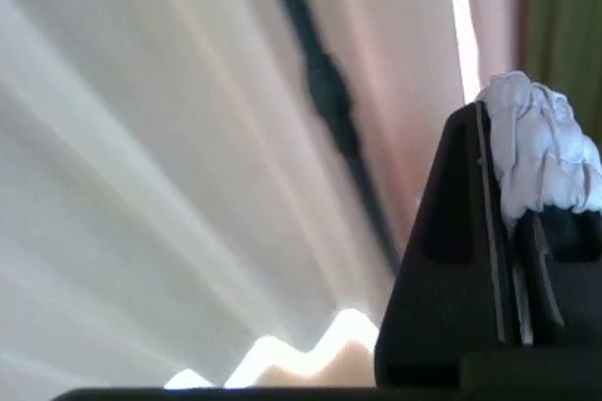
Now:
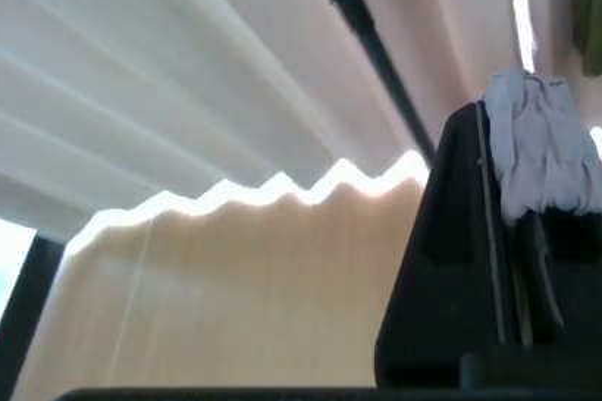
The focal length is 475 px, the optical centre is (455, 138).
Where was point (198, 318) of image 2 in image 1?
out of view
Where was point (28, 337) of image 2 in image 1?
out of view
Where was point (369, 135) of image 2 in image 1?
[299, 287]
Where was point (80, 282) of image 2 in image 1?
out of view
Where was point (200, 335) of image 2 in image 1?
out of view
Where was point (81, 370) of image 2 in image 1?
out of view
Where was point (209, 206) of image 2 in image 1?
out of view
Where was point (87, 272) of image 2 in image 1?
out of view
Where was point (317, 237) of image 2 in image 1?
out of view
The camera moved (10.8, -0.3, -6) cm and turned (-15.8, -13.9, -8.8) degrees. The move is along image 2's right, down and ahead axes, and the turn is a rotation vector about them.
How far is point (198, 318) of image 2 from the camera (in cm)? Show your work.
In image 1: out of view, so can't triangulate
Depth ≈ 122.2 cm
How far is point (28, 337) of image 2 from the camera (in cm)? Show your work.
In image 1: out of view, so can't triangulate
Depth ≈ 130.4 cm
